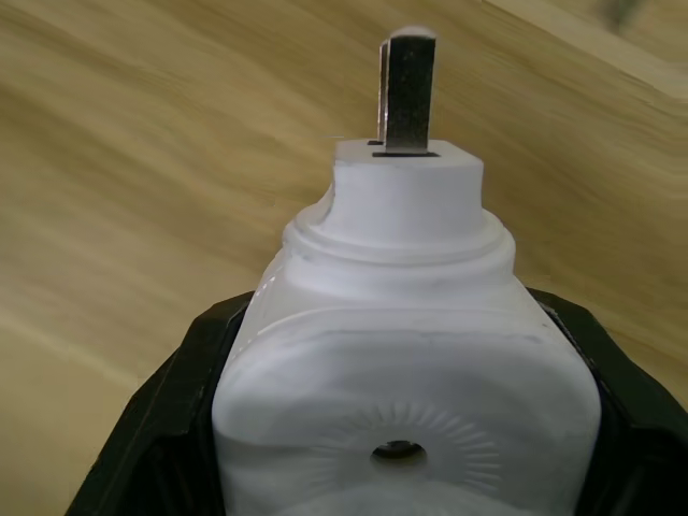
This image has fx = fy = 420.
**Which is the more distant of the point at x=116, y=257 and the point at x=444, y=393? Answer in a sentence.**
The point at x=116, y=257 lies farther out.

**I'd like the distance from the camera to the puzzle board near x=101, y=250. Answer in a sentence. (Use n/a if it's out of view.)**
n/a

